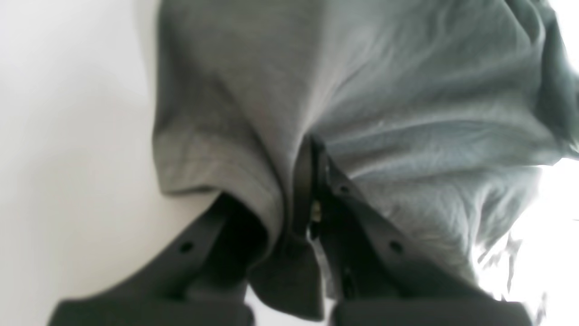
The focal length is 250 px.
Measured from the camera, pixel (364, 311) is 4.1 cm away.
